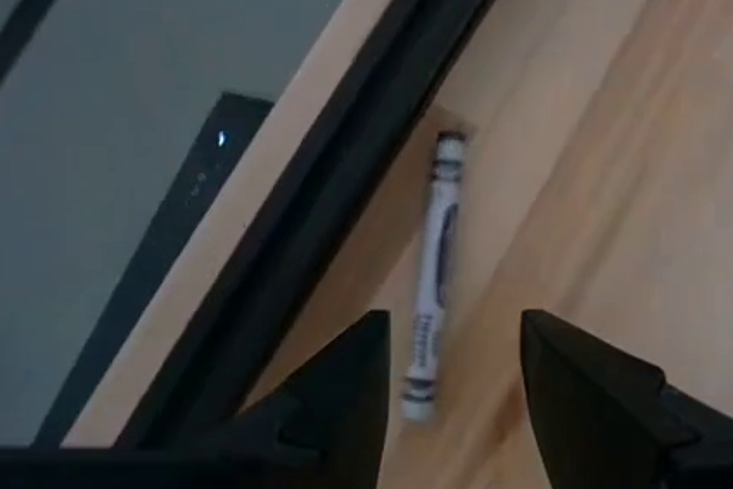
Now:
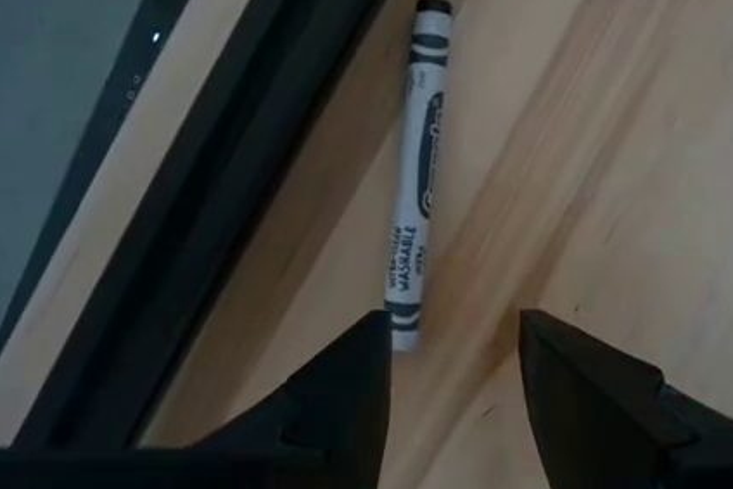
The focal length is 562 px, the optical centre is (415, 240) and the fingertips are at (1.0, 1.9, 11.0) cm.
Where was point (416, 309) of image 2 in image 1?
[431, 384]
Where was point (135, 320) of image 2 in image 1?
[197, 385]
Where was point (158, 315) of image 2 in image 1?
[215, 381]
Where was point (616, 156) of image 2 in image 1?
[605, 257]
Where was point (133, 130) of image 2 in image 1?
[215, 215]
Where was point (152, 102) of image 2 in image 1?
[233, 191]
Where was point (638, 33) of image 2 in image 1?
[623, 155]
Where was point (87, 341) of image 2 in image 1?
[157, 400]
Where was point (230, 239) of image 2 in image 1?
[279, 319]
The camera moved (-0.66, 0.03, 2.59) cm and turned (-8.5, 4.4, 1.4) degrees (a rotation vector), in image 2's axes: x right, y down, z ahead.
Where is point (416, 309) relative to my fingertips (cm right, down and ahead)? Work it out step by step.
In image 1: (431, 384)
Lens distortion: small
Without the rotation = (431, 384) rotated by (8.5, -4.4, -1.4) degrees = (390, 298)
Shift in x = 390 - 416 = -26 px
Pixels from centre = 390 - 415 = -25 px
Depth = (focal length * move right - pixels from centre * move ahead) / shift = (562 * (-0.66) - (-25) * 2.59) / (-26) = (-370.92 - (-64.75)) / (-26) = -306.17 / (-26) = 11.8 cm
Right of the camera = (x - centre x) * depth / focal length = (416 - 415) * 11.8 / 562 = 0.0 cm
Down from the camera = (y - centre y) * depth / focal length = (309 - 240) * 11.8 / 562 = 1.4 cm
Offset = (right, down, depth) - fingertips = (0.0, 1.4, 11.8) - (1.0, 1.9, 11.0) = (-1.0, -0.5, 0.8) cm
If I closed now, would that point be between the fingertips? maybe
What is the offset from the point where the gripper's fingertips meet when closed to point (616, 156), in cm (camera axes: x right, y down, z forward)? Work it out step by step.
In image 1: (605, 257)
Lens distortion: small
Without the rotation = (605, 257) rotated by (8.5, -4.4, -1.4) degrees = (558, 170)
Shift in x = 558 - 616 = -58 px
Pixels from centre = 558 - 415 = 143 px
Depth = (focal length * move right - pixels from centre * move ahead) / shift = (562 * (-0.66) - 143 * 2.59) / (-58) = (-370.92 - 370.37) / (-58) = -741.29 / (-58) = 12.8 cm
Right of the camera = (x - centre x) * depth / focal length = (616 - 415) * 12.8 / 562 = 4.6 cm
Down from the camera = (y - centre y) * depth / focal length = (156 - 240) * 12.8 / 562 = -1.9 cm
Offset = (right, down, depth) - fingertips = (4.6, -1.9, 12.8) - (1.0, 1.9, 11.0) = (3.6, -3.8, 1.8) cm
If I closed now, would that point be between the fingertips? no
